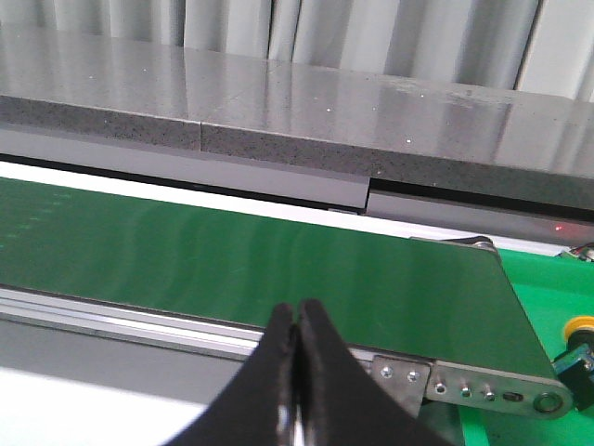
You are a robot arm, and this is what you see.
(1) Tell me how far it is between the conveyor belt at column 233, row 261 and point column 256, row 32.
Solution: 89.9cm
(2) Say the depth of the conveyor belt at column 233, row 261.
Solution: 34.9cm
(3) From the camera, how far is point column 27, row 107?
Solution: 60.2cm
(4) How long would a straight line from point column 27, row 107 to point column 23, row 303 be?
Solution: 40.2cm
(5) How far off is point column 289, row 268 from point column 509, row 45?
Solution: 97.8cm
